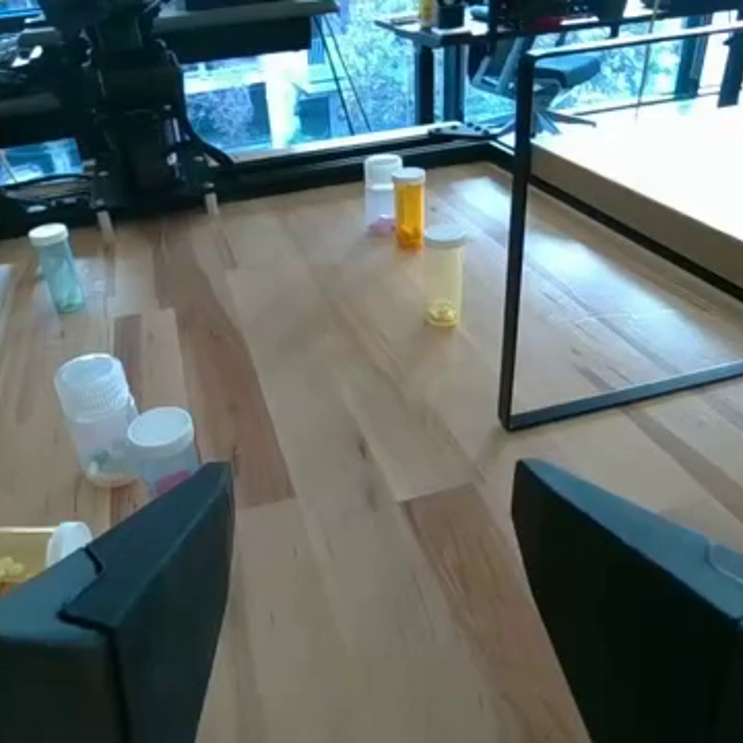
- If the arm on the image's right takes whichever of the two is further right, which does it take, the pale yellow medicine bottle at (442, 256) or the white cap at (164, 426)?
= the pale yellow medicine bottle
- To push the white cap at (164, 426) away from the gripper, which side of it should your hand go on, right or left, as seen from the camera?
= right
